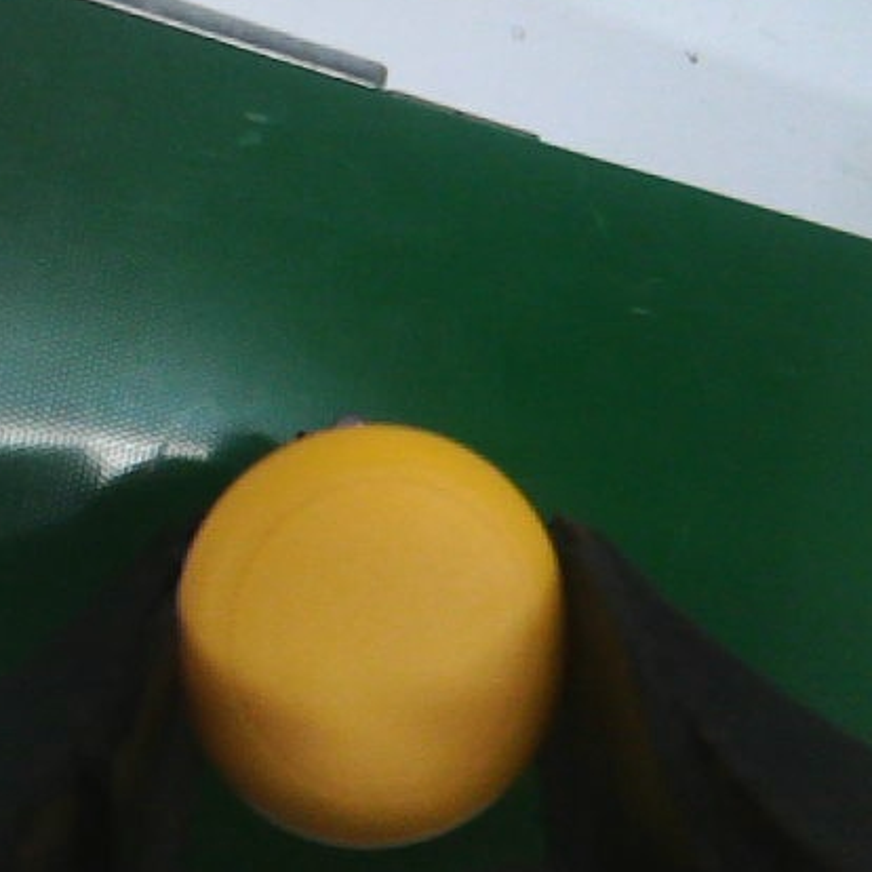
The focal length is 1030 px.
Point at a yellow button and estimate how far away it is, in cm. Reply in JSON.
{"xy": [373, 595], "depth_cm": 10.2}
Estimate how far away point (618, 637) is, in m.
0.09
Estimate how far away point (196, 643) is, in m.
0.10
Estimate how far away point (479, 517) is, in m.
0.11
